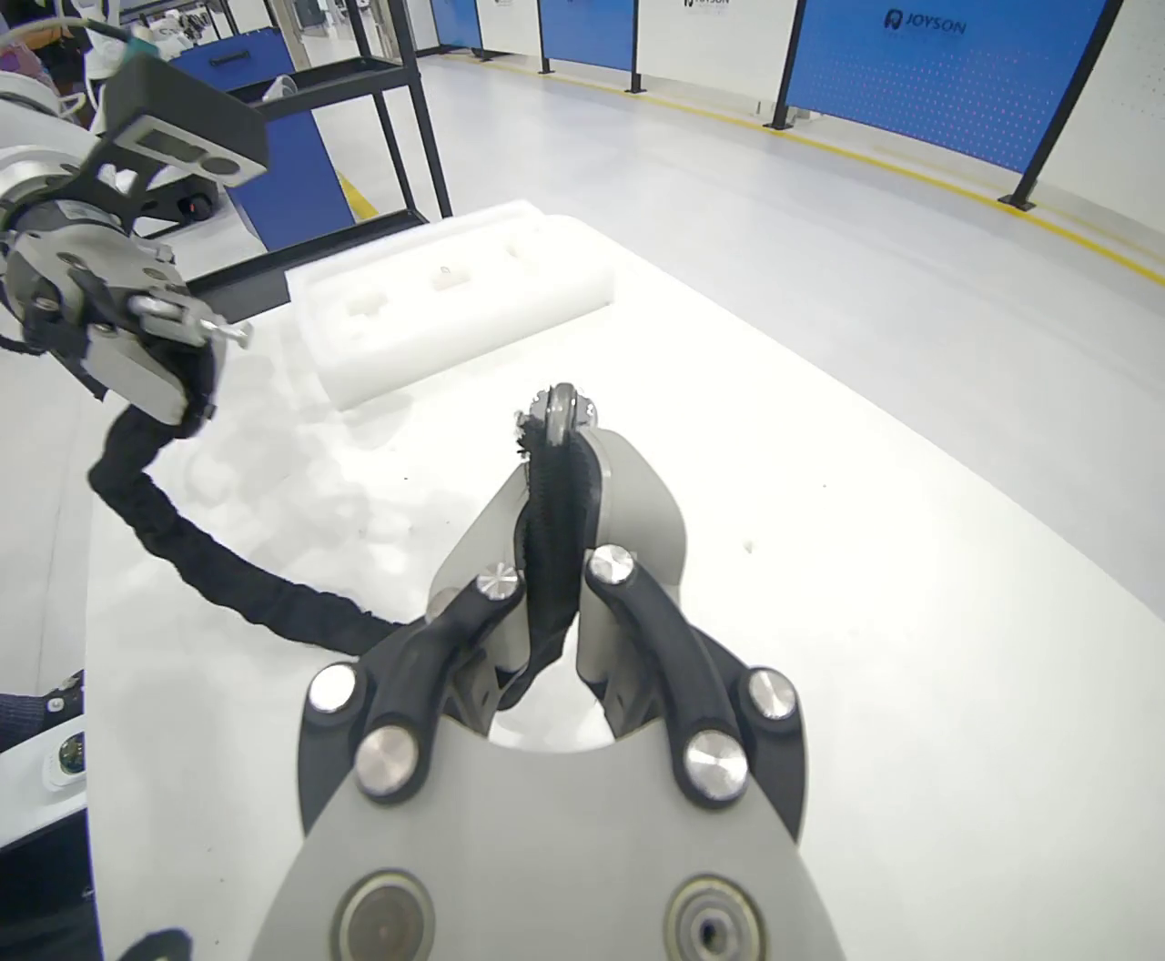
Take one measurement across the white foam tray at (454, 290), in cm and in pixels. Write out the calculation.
Real size ~ 30.3 cm
Opposite edges: (309, 351), (589, 240)
Size in the image = sqrt((589 - 309)**2 + (351 - 240)**2) = 301 px
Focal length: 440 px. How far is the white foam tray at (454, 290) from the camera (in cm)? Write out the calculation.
Depth = focal length * real size / size in the image = 440 * 30.3 / 301 = 44.3 cm
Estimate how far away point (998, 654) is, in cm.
23.4
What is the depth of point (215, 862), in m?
0.20
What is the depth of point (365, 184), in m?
2.27
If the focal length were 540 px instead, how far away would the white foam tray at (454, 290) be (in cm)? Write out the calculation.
Depth = focal length * real size / size in the image = 540 * 30.3 / 301 = 54.4 cm
